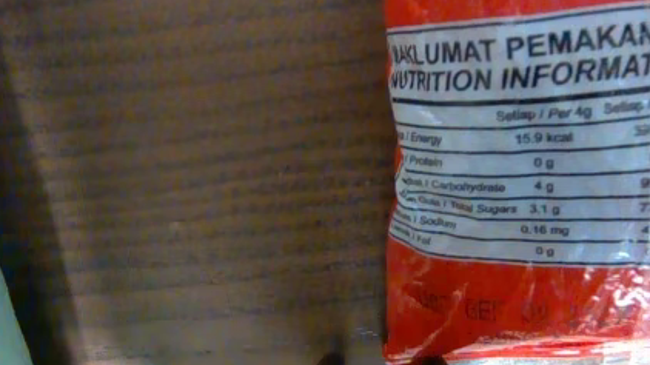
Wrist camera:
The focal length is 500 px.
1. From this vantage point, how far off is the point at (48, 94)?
Its depth is about 0.089 meters.
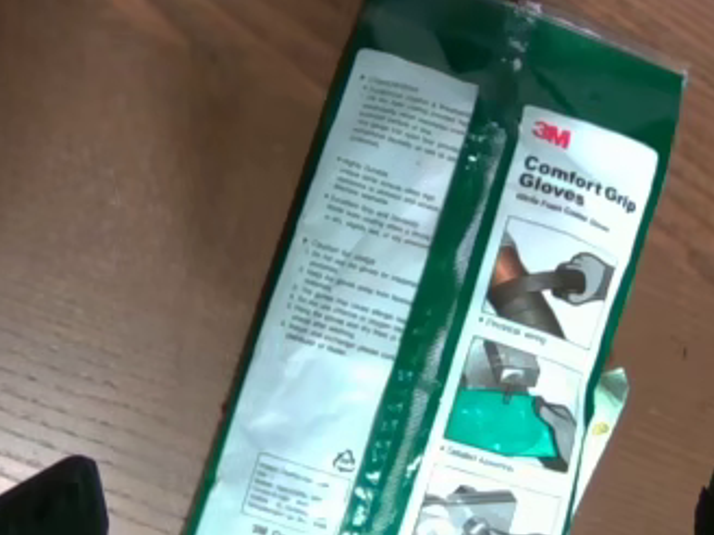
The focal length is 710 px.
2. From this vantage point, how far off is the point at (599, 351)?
Its depth is about 0.269 meters.
